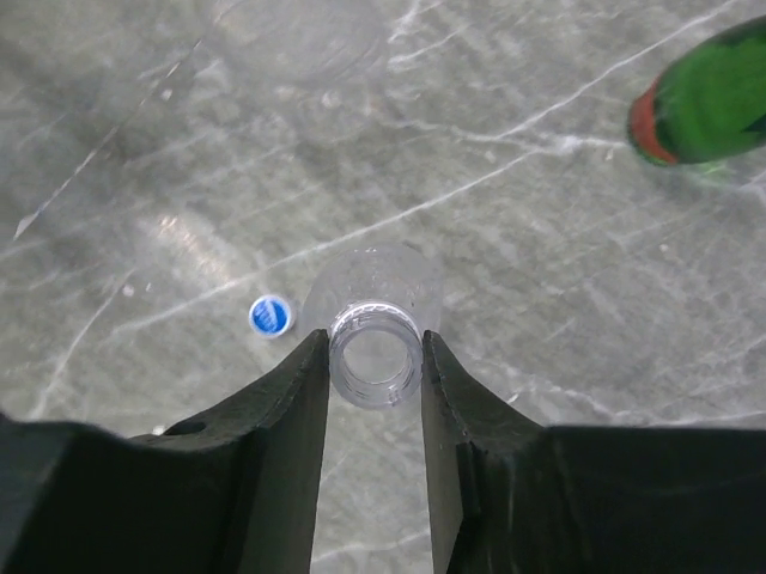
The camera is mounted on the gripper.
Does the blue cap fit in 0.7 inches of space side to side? No
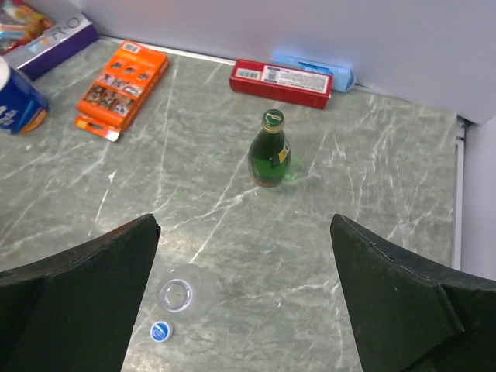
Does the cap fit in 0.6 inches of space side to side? No
